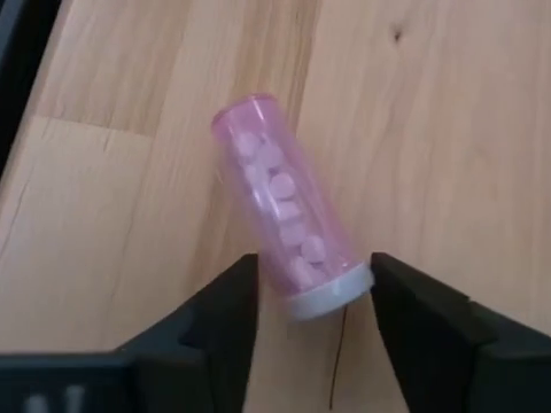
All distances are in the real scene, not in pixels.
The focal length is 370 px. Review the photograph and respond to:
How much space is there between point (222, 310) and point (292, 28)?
0.339ft

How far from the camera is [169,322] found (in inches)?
2.61

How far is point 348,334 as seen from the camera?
11.3 centimetres

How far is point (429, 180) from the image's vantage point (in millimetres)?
121

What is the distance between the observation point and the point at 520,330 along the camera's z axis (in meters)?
0.063

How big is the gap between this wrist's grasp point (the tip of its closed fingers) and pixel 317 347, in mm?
25

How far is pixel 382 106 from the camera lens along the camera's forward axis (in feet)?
0.411

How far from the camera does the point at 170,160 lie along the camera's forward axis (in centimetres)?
12.4

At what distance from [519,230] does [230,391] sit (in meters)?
0.103

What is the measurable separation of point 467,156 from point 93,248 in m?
0.125

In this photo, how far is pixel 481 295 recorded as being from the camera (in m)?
0.115

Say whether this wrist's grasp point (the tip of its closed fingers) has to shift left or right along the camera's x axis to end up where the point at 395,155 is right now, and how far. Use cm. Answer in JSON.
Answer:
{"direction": "right", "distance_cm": 2.6}

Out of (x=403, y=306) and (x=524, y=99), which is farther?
(x=524, y=99)

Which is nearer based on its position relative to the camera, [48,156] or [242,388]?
[242,388]

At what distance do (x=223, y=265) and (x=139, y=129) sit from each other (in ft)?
0.177

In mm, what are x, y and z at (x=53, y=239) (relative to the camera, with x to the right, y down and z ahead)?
(-71, 10, 120)

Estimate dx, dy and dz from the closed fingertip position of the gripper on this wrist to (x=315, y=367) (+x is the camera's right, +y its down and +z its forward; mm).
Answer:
(-2, 30, 3)

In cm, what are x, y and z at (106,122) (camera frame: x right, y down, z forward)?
(-5.7, -2.8, 12.6)

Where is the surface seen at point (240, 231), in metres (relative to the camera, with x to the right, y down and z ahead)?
(-0.011, 0.008, 0.119)

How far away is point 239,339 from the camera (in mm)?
76

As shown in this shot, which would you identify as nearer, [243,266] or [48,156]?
[243,266]

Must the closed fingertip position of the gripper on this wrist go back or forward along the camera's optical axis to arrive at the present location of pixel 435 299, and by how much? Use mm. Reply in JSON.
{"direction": "back", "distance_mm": 34}

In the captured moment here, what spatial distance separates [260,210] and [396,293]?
0.135ft

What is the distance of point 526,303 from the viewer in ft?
0.374

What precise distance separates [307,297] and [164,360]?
0.188ft
